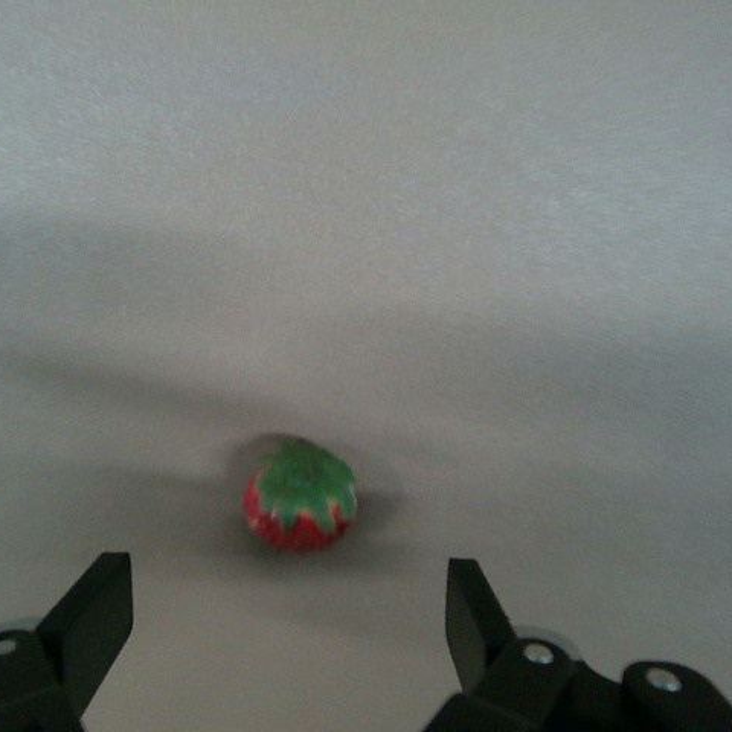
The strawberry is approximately 1.2in in width.
